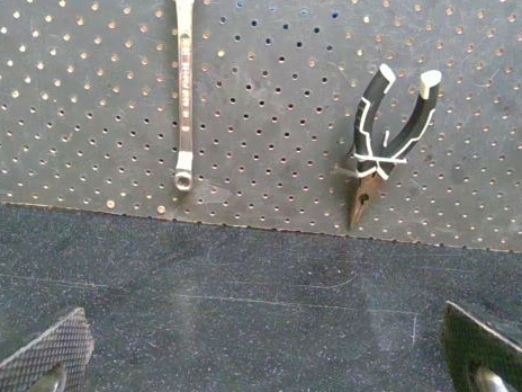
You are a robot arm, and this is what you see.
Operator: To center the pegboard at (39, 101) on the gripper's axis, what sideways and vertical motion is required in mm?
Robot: left: 211mm / up: 2mm
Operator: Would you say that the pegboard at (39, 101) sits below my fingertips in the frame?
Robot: no
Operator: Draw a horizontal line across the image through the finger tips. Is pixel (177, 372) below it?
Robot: yes
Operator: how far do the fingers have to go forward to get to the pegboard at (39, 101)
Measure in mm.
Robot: about 243mm
